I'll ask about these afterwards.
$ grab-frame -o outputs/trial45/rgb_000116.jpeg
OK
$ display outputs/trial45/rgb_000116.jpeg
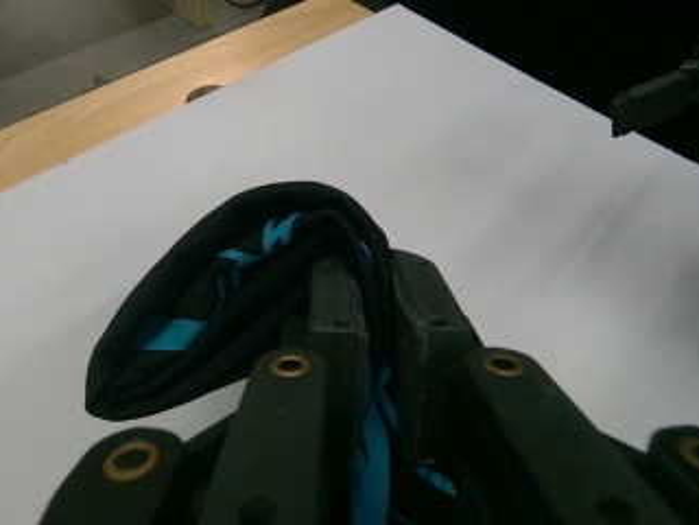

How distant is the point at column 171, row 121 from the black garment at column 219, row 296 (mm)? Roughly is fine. About 309mm.
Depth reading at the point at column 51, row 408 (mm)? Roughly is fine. I'd estimate 247mm.
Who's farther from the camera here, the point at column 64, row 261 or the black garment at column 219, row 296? I'd go with the point at column 64, row 261.
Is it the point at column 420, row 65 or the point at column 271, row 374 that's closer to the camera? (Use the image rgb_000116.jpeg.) The point at column 271, row 374 is closer to the camera.
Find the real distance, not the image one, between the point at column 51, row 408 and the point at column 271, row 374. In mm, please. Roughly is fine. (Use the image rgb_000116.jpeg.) Around 244mm, point to point.
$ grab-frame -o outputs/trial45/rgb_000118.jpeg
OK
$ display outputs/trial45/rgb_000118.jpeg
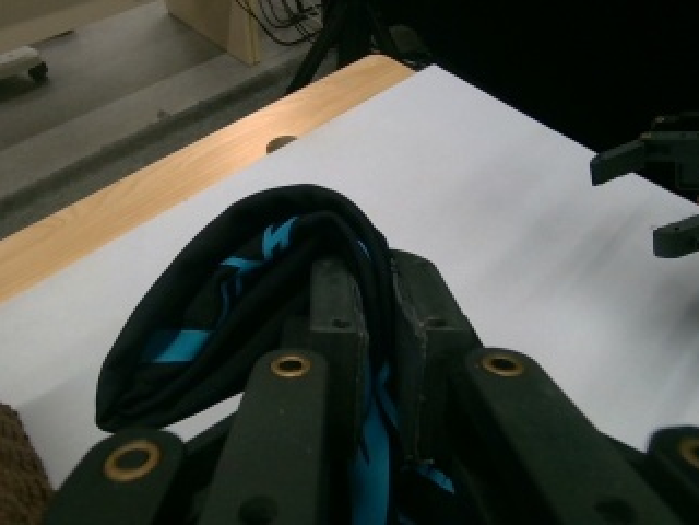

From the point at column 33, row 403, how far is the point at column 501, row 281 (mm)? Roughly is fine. The distance is about 402mm.
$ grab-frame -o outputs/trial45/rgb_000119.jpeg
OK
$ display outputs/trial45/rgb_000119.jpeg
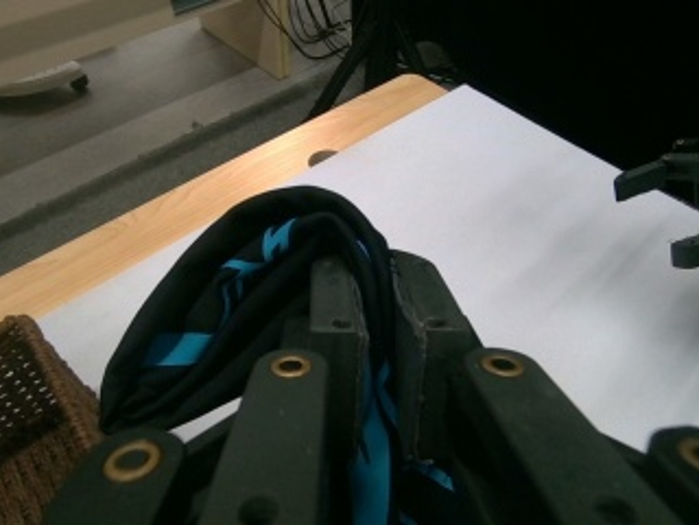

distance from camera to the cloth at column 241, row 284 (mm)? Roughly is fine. Its depth is about 131mm.
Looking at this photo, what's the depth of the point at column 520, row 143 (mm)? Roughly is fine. Roughly 625mm.
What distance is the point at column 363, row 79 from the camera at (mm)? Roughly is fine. The camera is 1850mm from the point at column 363, row 79.
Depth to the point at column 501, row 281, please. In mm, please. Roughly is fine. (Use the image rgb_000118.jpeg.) It's roughly 444mm from the lens.
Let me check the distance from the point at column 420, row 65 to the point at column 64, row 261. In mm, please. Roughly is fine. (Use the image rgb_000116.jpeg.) About 368mm.
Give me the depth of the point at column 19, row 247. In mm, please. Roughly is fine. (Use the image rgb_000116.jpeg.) 302mm or so.
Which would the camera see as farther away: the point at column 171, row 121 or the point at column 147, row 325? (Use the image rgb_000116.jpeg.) Looks like the point at column 171, row 121.
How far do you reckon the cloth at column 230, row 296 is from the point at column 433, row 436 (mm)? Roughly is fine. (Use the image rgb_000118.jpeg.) Looks like 75mm.
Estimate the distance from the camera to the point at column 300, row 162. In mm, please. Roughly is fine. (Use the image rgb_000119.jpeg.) Estimated at 613mm.
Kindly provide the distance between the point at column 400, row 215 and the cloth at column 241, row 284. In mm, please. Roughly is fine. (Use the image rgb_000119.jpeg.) Best guess: 418mm.
